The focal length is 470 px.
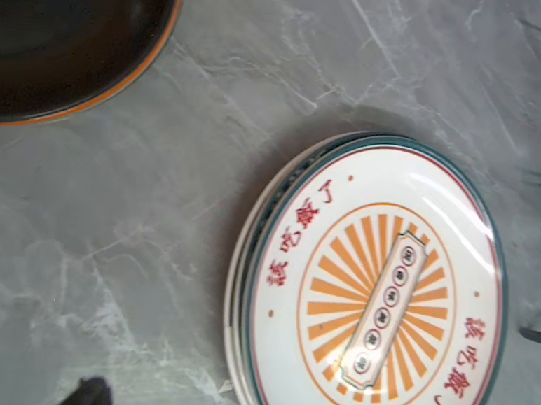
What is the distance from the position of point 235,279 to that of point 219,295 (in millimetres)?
24

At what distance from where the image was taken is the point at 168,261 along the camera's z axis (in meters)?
0.256

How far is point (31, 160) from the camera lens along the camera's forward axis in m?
0.233

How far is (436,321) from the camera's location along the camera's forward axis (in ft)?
0.972

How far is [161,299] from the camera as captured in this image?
0.256 m

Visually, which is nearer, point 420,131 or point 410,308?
point 410,308

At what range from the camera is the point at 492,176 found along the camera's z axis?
34.1 centimetres

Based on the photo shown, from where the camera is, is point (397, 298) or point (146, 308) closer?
point (146, 308)

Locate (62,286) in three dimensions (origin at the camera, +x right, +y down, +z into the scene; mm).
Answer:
(-92, 33, 240)

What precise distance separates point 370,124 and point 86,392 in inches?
9.40

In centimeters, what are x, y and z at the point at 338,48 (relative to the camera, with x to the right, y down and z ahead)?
(4.5, -9.3, 29.2)

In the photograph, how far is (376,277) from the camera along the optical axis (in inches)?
11.03

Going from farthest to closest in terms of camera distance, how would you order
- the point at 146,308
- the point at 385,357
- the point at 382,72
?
the point at 382,72
the point at 385,357
the point at 146,308

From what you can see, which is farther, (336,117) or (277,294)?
(336,117)

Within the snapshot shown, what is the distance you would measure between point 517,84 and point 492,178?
3.16 inches

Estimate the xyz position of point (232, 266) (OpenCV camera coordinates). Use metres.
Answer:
(-0.017, 0.028, 0.248)

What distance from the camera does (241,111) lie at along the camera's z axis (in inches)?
10.60

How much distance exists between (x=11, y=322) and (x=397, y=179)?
20.4cm

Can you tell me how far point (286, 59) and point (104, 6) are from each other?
4.12 inches

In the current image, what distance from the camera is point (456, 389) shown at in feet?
0.966

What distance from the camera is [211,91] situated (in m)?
0.263

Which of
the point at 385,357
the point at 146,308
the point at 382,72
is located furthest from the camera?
the point at 382,72

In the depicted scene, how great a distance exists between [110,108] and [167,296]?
0.303 ft
